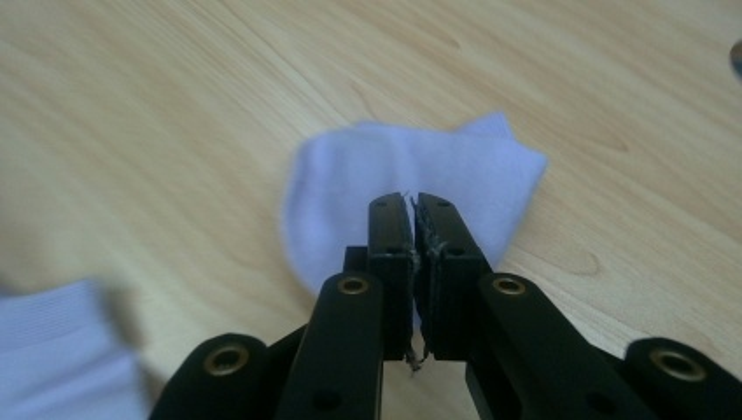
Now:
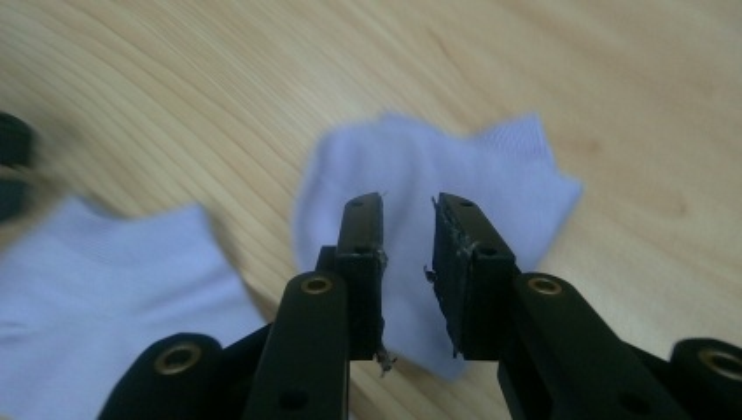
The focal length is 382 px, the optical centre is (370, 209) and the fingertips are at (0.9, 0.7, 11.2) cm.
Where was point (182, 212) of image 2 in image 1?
[69, 290]
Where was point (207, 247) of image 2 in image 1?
[93, 328]
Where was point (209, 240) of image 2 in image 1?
[96, 320]
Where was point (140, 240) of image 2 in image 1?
[22, 322]
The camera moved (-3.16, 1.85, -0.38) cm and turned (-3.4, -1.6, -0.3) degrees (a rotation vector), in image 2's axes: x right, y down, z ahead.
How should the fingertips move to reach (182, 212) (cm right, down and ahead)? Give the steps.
Same point in image 1: (69, 290)
Lens distortion: small
With the camera's turn undone = (69, 290) rotated by (3.4, 1.6, 0.3) degrees = (89, 264)
Disparity in x = 89 - 182 = -93 px
Pixels from centre = 89 - 370 = -281 px
Depth = (focal length × move right - pixels from centre × move ahead) / disparity = (382 × (-3.16) - (-281) × (-0.38)) / (-93) = (-1207.12 - 106.78) / (-93) = -1313.9 / (-93) = 14.1 cm
Right of the camera = (x - centre x) × depth / focal length = (182 - 370) × 14.1 / 382 = -6.9 cm
Down from the camera = (y - centre y) × depth / focal length = (212 - 209) × 14.1 / 382 = 0.1 cm
From the fingertips = (right, down, depth) - fingertips = (-6.9, 0.1, 14.1) - (0.9, 0.7, 11.2) = (-7.8, -0.6, 2.9) cm
Between the fingers? no
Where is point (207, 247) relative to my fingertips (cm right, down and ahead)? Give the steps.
Same point in image 1: (93, 328)
Lens distortion: small
With the camera's turn undone = (93, 328) rotated by (3.4, 1.6, 0.3) degrees = (113, 300)
Disparity in x = 113 - 207 = -94 px
Pixels from centre = 113 - 370 = -257 px
Depth = (focal length × move right - pixels from centre × move ahead) / disparity = (382 × (-3.16) - (-257) × (-0.38)) / (-94) = (-1207.12 - 97.66) / (-94) = -1304.78 / (-94) = 13.9 cm
Right of the camera = (x - centre x) × depth / focal length = (207 - 370) × 13.9 / 382 = -5.9 cm
Down from the camera = (y - centre y) × depth / focal length = (247 - 209) × 13.9 / 382 = 1.4 cm
From the fingertips = (right, down, depth) - fingertips = (-5.9, 1.4, 13.9) - (0.9, 0.7, 11.2) = (-6.8, 0.7, 2.7) cm
Between the fingers? no
